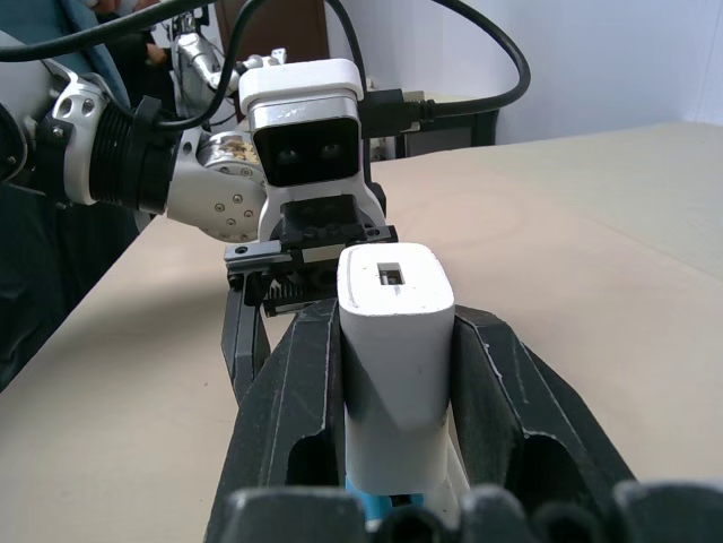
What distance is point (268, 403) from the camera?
0.063 meters

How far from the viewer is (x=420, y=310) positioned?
7.9 cm

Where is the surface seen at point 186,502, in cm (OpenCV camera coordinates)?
(-6.1, 8.4, 16.2)

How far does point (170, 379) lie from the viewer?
0.230 metres

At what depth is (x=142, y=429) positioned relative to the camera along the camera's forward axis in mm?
199

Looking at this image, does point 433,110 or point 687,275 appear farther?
point 687,275

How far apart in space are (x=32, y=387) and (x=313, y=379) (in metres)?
0.246

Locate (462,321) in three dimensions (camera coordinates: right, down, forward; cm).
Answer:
(2.0, 1.0, 8.2)

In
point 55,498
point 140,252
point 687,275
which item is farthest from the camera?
point 140,252

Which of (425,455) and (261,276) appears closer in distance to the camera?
(425,455)

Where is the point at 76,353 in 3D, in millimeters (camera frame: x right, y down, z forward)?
(-164, 50, 264)

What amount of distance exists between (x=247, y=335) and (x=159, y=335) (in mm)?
144

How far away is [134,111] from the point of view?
241mm

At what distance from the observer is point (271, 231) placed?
20.3 cm

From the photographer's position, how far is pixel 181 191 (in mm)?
249

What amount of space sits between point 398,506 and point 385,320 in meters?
0.047

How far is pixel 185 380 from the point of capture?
22.6 centimetres

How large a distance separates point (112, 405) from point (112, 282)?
0.556 feet

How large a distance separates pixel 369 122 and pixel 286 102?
3.9 centimetres

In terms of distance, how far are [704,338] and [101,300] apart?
37.7cm

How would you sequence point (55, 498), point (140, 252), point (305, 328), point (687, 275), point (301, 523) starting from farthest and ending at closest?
point (140, 252)
point (687, 275)
point (55, 498)
point (305, 328)
point (301, 523)

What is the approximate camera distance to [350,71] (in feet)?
0.533
